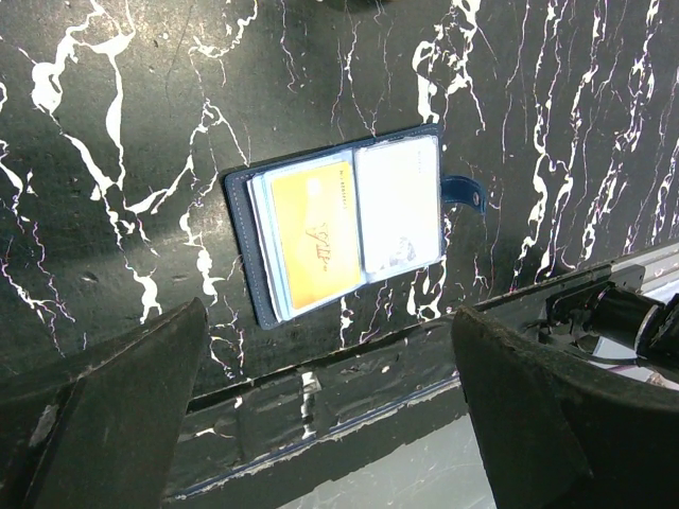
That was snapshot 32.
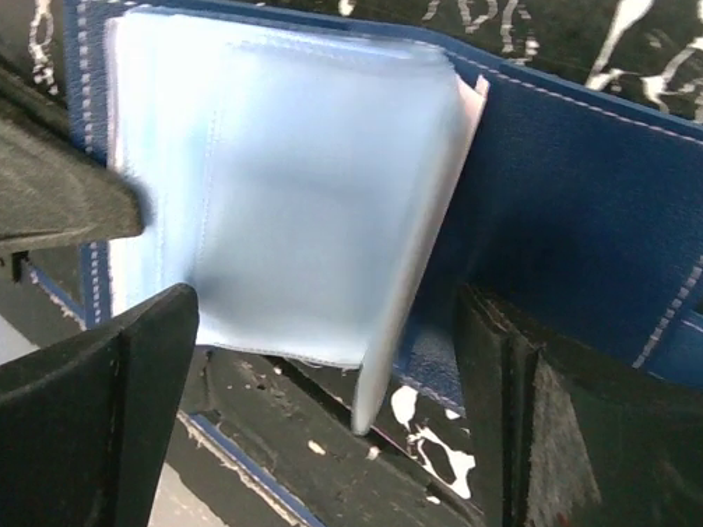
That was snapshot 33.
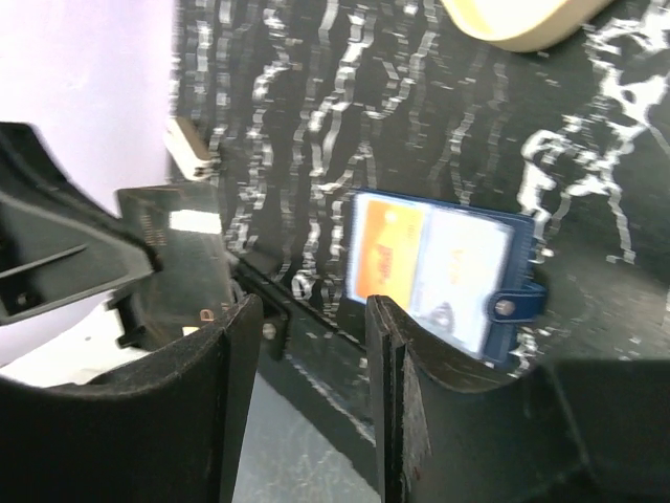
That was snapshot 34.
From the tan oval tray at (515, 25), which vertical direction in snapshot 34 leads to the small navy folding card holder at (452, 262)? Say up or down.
down
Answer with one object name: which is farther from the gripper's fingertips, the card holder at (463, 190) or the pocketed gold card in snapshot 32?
card holder
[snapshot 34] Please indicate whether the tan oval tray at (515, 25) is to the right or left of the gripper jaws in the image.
right
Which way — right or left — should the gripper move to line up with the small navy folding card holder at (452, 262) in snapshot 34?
right
